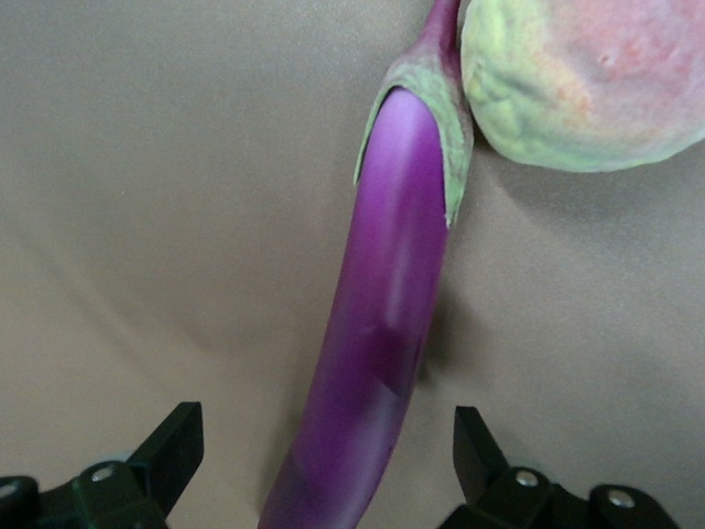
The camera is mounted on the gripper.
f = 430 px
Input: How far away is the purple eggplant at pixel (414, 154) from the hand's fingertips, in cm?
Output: The gap is 10.7 cm.
